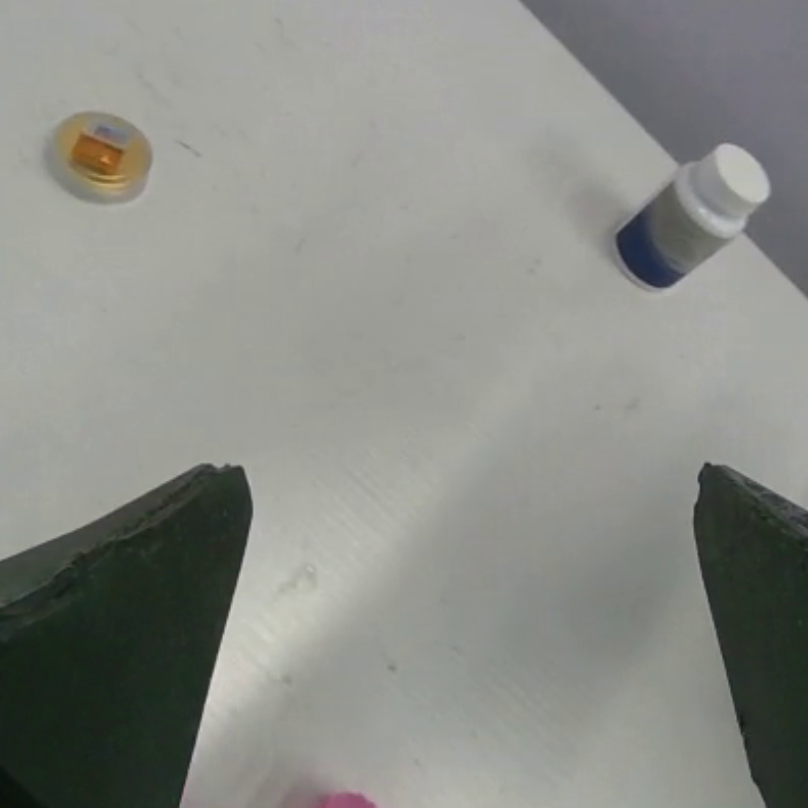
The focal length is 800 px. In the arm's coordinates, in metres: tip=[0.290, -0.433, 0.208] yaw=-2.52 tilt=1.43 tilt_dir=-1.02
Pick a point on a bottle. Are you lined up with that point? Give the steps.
Bottle: pixel (713, 194)
Spot straight below the gripper: (232, 662)
Offset right in the image ≈ 0.198 m
Offset up in the image ≈ 0.251 m
Image right, in the arm's axes = (cos(yaw), sin(yaw)) = (cos(-2.52), sin(-2.52)) = (-0.813, -0.582)
Image up, in the arm's axes = (-sin(yaw), cos(yaw)) = (0.582, -0.813)
Move = offset right * image right + offset up * image up = 0.198 * (-0.813, -0.582) + 0.251 * (0.582, -0.813) = (-0.015, -0.319) m
New position = tip + move = (0.290, -0.433) + (-0.015, -0.319) = (0.275, -0.752) m
Length of the move = sqrt((-0.015)^2 + (-0.319)^2) = 0.319 m
Lined up (within 0.02 m)? 0.319 >= 0.02, so no
